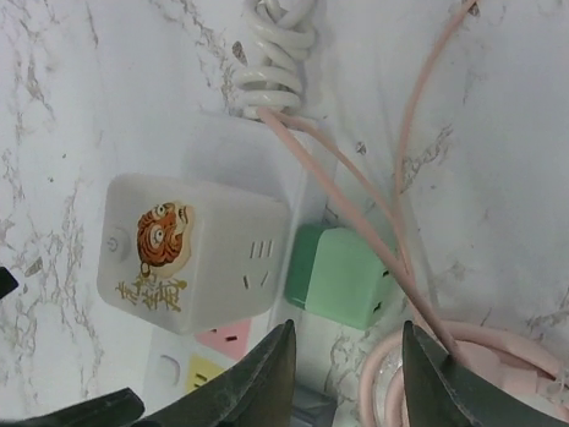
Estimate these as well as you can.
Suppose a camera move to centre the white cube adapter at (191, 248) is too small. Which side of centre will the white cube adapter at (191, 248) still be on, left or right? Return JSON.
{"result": "left"}
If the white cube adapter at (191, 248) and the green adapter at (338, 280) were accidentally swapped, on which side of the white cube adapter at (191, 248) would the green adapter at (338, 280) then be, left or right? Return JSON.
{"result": "left"}
